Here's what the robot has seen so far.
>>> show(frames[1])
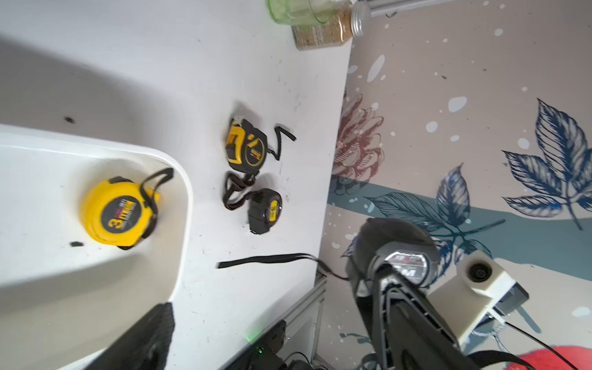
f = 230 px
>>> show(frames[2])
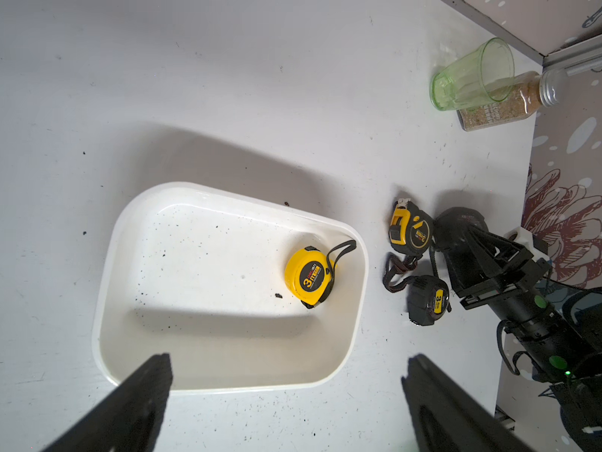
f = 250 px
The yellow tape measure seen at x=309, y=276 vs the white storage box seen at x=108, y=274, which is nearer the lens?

The white storage box is nearer.

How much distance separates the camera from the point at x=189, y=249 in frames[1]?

Roughly 31.0 centimeters from the viewpoint.

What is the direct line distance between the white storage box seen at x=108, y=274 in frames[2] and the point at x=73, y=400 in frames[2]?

Around 15.1 centimeters.

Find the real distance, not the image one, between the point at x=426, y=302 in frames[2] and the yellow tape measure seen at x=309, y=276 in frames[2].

About 20.0 centimeters apart.

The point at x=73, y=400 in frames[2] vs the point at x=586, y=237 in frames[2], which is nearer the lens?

The point at x=73, y=400 in frames[2], it seems.

